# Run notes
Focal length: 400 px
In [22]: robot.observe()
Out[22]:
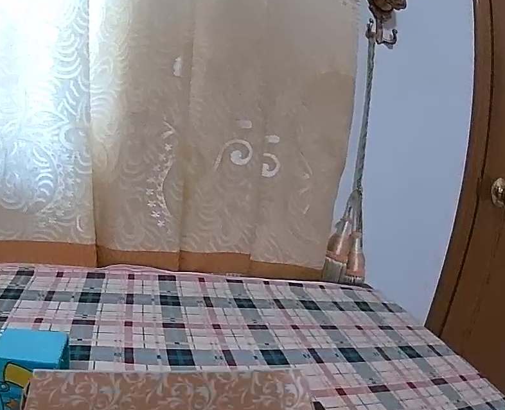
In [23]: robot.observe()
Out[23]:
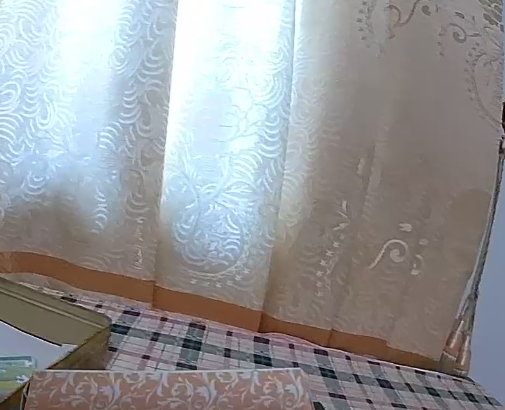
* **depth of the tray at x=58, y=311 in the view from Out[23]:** 13 in.
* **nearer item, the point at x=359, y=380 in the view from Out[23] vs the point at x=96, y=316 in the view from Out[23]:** The point at x=96, y=316 in the view from Out[23].
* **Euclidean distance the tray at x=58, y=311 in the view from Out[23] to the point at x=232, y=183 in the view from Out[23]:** 10 in.
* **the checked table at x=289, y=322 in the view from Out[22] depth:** 16 in.
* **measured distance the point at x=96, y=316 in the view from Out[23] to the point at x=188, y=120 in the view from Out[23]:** 11 in.
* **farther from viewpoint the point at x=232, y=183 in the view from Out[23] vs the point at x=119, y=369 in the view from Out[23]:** The point at x=232, y=183 in the view from Out[23].
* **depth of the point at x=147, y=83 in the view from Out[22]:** 17 in.
